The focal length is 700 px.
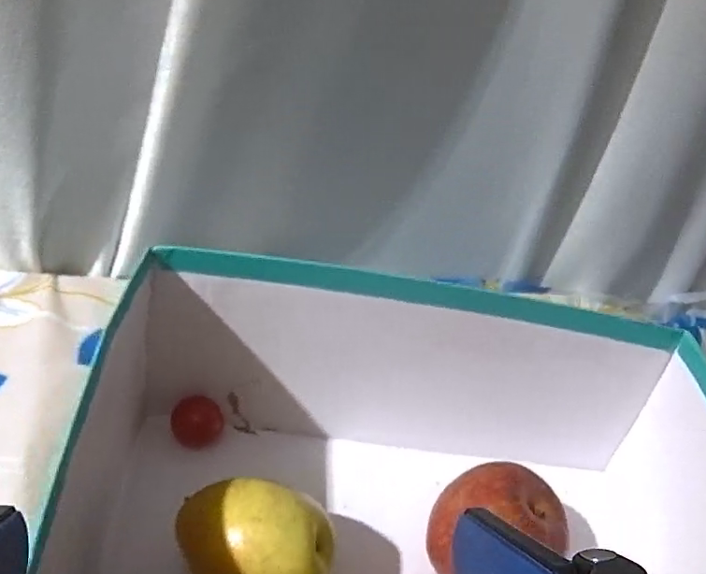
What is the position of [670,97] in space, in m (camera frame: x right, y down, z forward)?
(0.251, -0.148, 0.492)

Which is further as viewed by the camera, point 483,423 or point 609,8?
point 609,8

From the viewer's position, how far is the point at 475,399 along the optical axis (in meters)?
0.371

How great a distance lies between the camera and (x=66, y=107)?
1.284ft

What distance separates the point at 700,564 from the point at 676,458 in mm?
61

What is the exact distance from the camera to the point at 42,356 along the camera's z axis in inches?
15.33

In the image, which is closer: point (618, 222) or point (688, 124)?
point (688, 124)

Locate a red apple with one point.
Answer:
(503, 509)

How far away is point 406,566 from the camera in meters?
0.322

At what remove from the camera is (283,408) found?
0.372 m

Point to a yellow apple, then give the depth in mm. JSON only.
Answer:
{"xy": [257, 552], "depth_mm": 252}

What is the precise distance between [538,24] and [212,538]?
1.277ft

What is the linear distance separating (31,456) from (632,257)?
1.621 ft

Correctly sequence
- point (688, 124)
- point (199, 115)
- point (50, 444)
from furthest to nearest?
1. point (688, 124)
2. point (199, 115)
3. point (50, 444)

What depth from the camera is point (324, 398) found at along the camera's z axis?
1.207 ft

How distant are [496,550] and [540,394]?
26.2 cm

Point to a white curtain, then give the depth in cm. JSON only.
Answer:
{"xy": [237, 9], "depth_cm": 37.8}

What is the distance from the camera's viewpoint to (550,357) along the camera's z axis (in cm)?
35.8

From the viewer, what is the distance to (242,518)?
0.259 metres

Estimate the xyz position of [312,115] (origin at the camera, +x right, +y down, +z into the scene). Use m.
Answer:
(-0.024, -0.112, 0.447)
